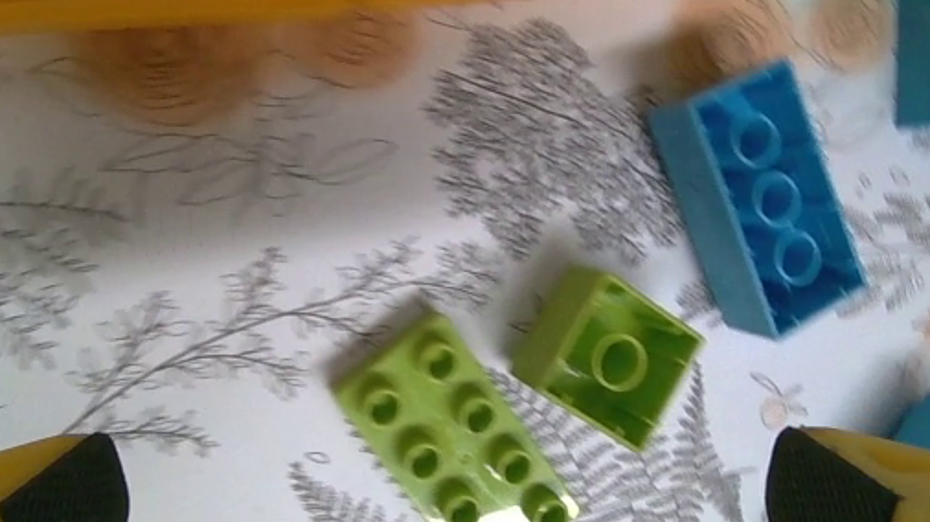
(1) Which of the two gets the smaller horizontal pixel coordinate, the blue brick at column 737, row 146 or the lime green lego at column 421, row 403?
Solution: The lime green lego.
(2) To reach the blue brick at column 737, row 146 starting at the lime green lego at column 421, row 403, which would be the wrong way to move in the image, right or left?
Solution: Left.
